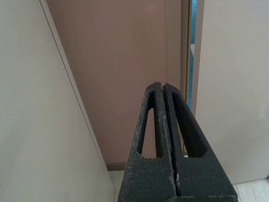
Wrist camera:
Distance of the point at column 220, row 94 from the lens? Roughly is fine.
Roughly 55 cm from the viewpoint.
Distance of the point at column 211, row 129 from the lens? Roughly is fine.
Roughly 63 cm from the viewpoint.
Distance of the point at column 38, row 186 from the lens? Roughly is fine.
Roughly 38 cm from the viewpoint.
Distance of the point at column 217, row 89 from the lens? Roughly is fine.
Roughly 54 cm from the viewpoint.
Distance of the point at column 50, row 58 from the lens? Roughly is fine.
Roughly 49 cm from the viewpoint.
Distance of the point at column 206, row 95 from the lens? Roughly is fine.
Roughly 55 cm from the viewpoint.
